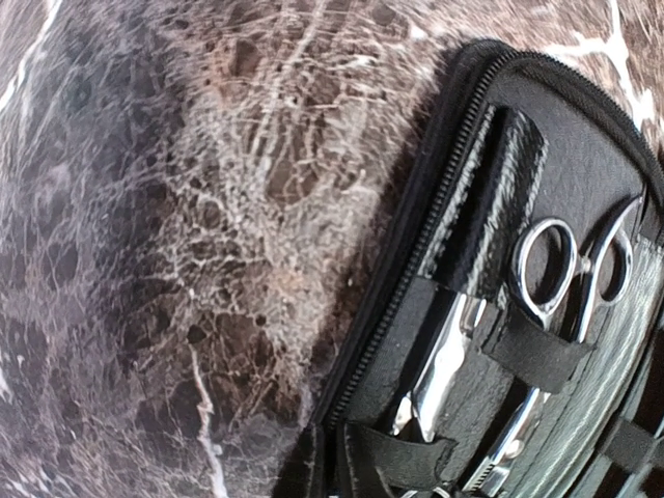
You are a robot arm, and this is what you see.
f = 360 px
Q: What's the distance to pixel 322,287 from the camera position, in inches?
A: About 3.9 inches
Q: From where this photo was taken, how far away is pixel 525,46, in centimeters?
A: About 9.5 centimeters
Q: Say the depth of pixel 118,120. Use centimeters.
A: About 9.2 centimeters
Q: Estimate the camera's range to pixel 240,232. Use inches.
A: About 3.8 inches
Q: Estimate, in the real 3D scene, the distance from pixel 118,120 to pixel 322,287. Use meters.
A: About 0.081 meters
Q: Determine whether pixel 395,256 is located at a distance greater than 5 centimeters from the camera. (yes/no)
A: Yes
